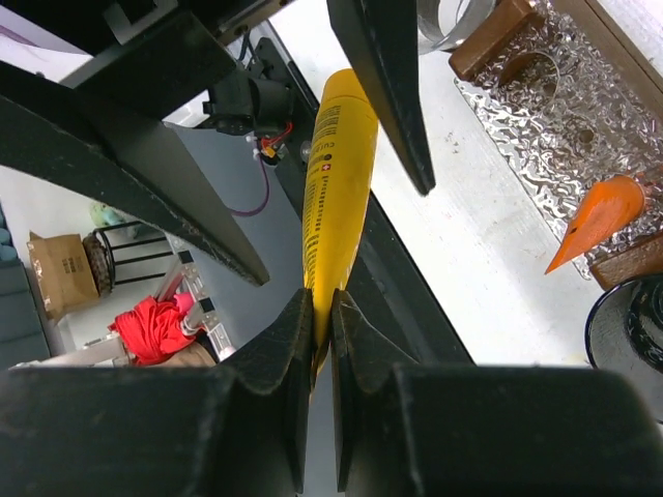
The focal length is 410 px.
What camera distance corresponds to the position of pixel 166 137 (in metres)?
0.151

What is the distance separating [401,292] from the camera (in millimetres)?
499

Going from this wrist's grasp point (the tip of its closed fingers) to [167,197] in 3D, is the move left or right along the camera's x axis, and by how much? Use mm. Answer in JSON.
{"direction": "left", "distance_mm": 46}

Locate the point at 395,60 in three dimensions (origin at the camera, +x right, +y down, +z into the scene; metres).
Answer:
(0.018, -0.052, 0.113)

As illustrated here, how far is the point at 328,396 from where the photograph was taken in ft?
2.131

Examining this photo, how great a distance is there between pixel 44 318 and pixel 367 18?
2.483m

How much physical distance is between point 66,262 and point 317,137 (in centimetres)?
228.2

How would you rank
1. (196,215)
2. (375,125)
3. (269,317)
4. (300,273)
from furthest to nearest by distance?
(269,317) → (300,273) → (375,125) → (196,215)

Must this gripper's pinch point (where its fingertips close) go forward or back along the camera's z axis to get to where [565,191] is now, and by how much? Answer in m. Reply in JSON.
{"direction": "forward", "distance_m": 0.116}

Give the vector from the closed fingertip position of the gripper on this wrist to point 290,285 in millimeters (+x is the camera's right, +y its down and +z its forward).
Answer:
(-60, 43, 515)

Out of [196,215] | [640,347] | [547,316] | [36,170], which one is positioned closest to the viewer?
[36,170]

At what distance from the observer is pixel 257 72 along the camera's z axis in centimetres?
59.7

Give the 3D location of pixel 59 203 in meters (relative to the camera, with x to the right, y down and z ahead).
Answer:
(-1.558, -0.251, 2.332)

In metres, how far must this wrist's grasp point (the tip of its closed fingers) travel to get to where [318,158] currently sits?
0.056

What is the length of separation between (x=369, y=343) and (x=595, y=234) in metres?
0.158

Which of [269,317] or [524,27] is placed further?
[269,317]

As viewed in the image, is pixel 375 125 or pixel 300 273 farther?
pixel 300 273

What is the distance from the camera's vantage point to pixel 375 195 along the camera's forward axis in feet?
1.643

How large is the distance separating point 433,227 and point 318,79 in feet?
0.822

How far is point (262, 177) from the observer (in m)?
0.664

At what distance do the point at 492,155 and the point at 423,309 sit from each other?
19.1 cm

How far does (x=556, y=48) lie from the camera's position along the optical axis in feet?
0.828

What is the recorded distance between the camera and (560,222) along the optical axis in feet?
0.882

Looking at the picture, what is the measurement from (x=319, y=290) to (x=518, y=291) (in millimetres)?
324

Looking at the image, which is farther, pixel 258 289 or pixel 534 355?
pixel 258 289

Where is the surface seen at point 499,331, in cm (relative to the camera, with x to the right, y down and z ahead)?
(17.4, 8.7, 41.5)

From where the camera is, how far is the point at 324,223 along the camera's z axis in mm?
144
